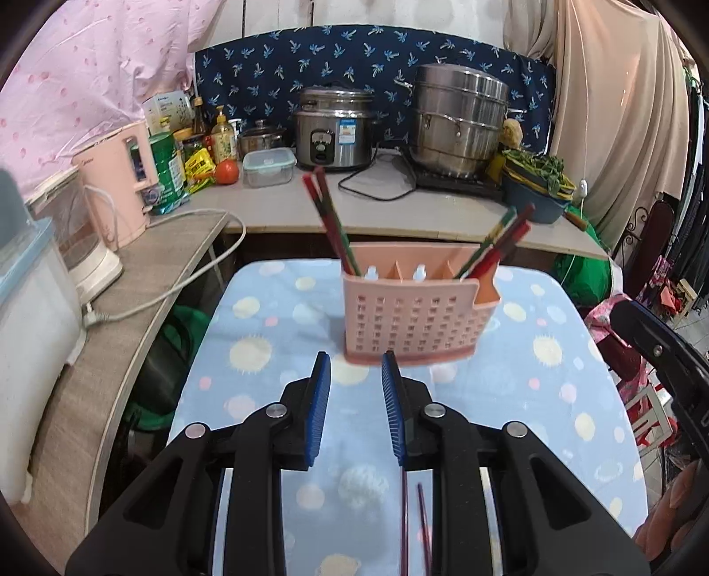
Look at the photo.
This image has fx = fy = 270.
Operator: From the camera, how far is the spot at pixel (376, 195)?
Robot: about 65.6 centimeters
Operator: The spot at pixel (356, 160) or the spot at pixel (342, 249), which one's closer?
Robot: the spot at pixel (342, 249)
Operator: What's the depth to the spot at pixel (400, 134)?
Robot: about 96.1 centimeters
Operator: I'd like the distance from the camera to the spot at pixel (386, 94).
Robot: about 82.2 centimeters
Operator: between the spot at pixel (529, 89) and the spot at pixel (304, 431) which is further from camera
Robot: the spot at pixel (529, 89)
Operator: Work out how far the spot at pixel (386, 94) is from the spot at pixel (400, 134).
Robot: about 18.2 centimeters
